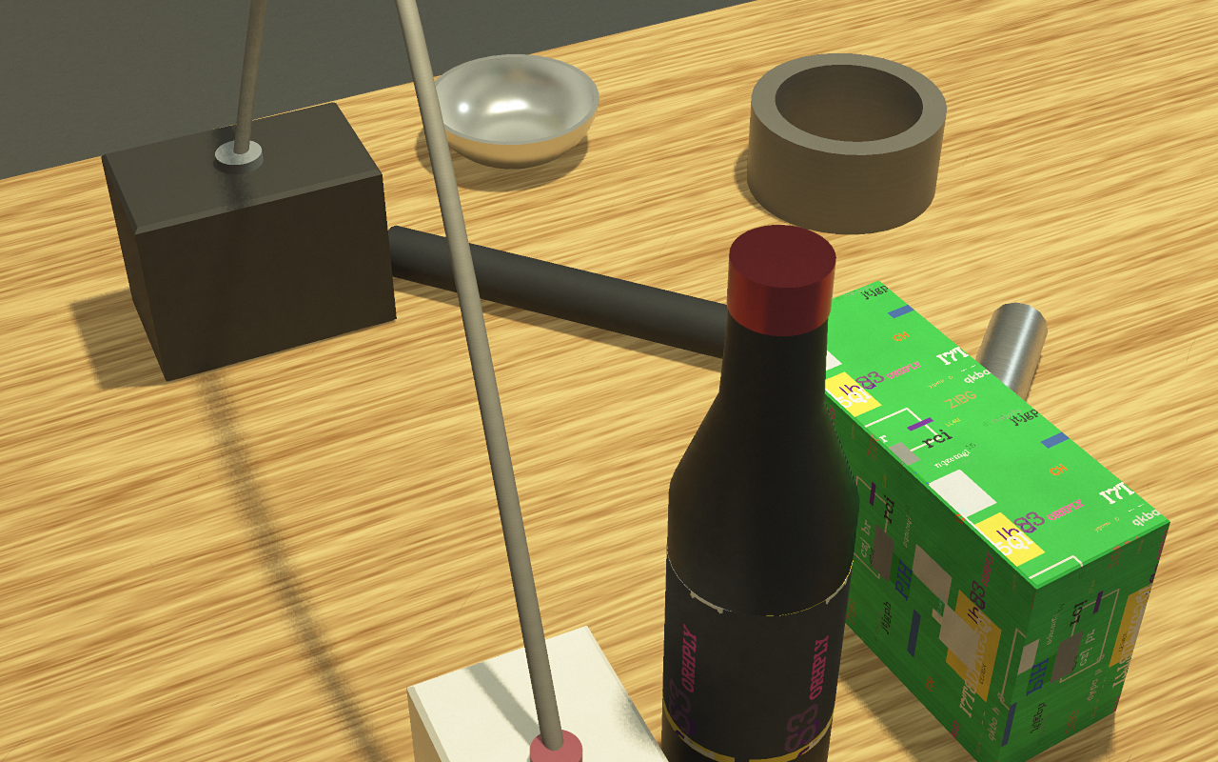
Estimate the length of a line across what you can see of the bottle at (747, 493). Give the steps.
Actual size: about 5.8 cm
Edges: (669, 491), (858, 497)
Size in pixels = sqrt((858 - 669)^2 + (497 - 491)^2) = 189 px
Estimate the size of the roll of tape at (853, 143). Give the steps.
Actual size: about 9.7 cm
Edges: (749, 137), (940, 149)
Size in pixels = sqrt((940 - 749)^2 + (149 - 137)^2) = 191 px
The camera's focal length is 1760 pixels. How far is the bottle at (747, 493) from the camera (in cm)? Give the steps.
Depth = focal length * actual size / size in pixels = 1760 * 5.8 / 189 = 54.0 cm
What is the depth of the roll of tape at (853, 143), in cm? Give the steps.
Depth = focal length * actual size / size in pixels = 1760 * 9.7 / 191 = 89.4 cm
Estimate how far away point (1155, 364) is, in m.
0.819
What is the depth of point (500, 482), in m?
0.549
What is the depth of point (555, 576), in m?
0.715
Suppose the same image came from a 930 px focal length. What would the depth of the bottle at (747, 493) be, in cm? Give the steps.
Depth = focal length * actual size / size in pixels = 930 * 5.8 / 189 = 28.5 cm
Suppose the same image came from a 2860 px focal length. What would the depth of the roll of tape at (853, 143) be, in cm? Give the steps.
Depth = focal length * actual size / size in pixels = 2860 * 9.7 / 191 = 145.2 cm
